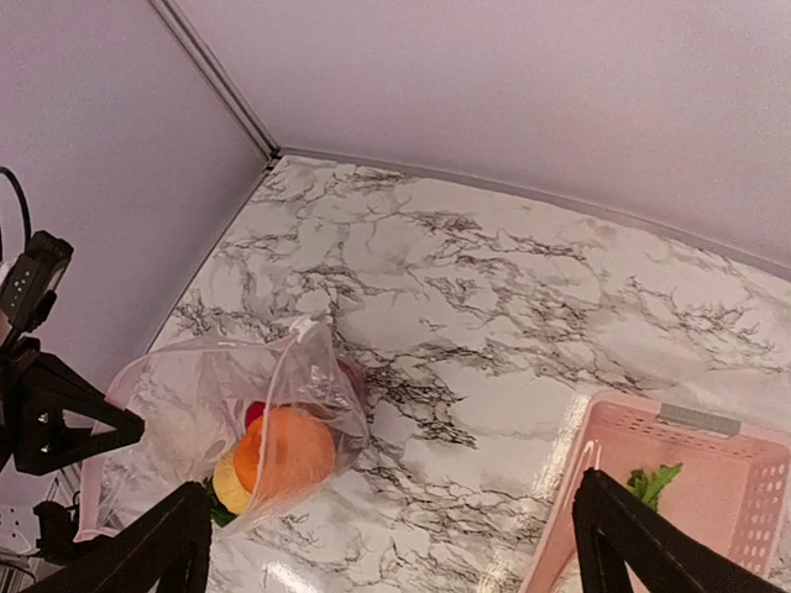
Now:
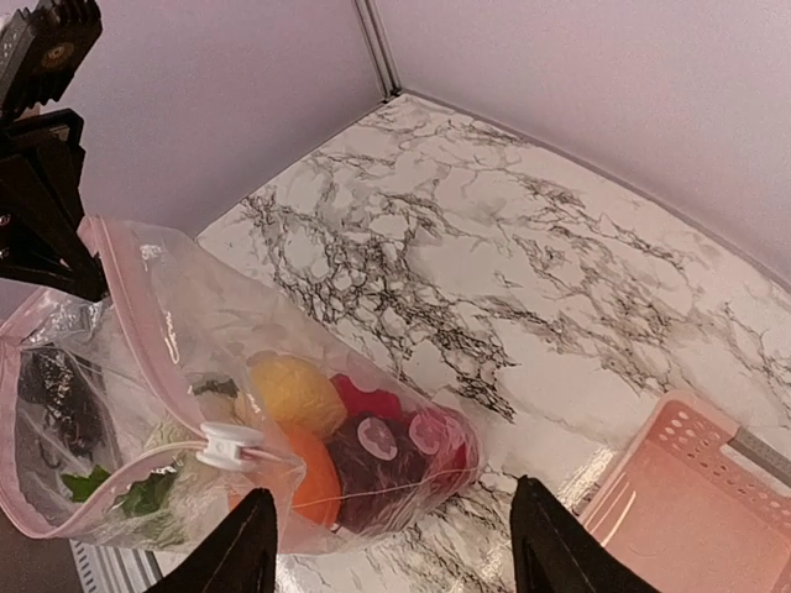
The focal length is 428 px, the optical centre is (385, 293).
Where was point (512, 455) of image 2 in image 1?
[484, 474]
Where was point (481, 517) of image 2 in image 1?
[478, 531]
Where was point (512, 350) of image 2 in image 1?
[455, 386]
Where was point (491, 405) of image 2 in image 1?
[453, 440]
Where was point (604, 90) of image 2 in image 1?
[469, 114]
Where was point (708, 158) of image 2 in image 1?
[582, 151]
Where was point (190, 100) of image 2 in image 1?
[93, 238]
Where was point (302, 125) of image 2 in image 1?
[200, 219]
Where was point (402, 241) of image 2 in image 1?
[329, 314]
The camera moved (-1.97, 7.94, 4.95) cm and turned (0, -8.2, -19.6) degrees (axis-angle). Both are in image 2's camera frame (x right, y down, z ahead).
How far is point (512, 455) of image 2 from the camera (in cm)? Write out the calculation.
Same point in image 1: (484, 474)
Lens distortion: too large to triangulate
Depth by eye ~ 33.8 cm
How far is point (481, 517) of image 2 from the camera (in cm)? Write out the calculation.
Same point in image 1: (478, 531)
Lens distortion: too large to triangulate
Depth by eye ~ 31.4 cm
